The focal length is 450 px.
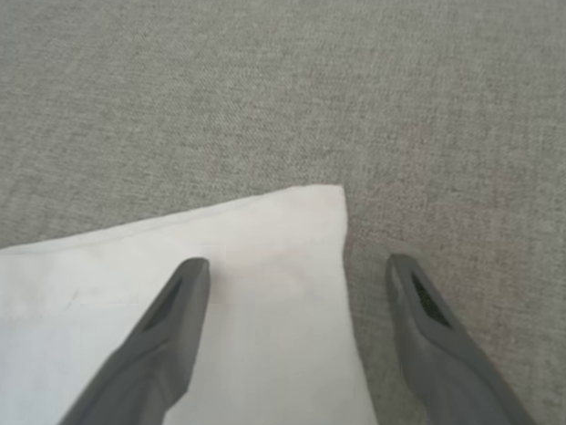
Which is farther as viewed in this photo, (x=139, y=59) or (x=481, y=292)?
(x=139, y=59)

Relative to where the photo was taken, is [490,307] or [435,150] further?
[435,150]

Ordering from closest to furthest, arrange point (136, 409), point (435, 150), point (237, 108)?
point (136, 409), point (435, 150), point (237, 108)

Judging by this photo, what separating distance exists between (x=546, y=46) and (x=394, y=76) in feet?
0.141

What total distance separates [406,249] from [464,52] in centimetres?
6.5

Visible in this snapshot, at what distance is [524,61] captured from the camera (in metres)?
0.122

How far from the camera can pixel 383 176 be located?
0.372 feet

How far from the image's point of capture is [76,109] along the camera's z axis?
0.151 m

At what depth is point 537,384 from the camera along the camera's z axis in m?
0.080

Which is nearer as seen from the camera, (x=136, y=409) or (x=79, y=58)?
(x=136, y=409)

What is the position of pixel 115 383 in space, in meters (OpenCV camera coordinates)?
(-0.028, 0.029, 0.074)

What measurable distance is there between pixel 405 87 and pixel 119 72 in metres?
0.093

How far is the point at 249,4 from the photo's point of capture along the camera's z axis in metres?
0.161

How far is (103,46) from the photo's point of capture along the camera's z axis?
0.165m

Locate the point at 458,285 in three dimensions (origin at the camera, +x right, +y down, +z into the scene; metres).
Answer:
(0.039, 0.016, 0.094)

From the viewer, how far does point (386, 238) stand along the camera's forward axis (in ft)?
0.344

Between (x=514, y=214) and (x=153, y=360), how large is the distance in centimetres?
8.3

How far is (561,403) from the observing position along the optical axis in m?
0.078

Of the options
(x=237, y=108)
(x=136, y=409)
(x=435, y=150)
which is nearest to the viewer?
(x=136, y=409)

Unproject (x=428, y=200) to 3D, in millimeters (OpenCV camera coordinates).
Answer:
(36, -3, 107)

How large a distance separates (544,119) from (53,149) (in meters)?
0.140

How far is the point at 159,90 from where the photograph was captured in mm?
148

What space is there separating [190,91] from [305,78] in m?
0.036
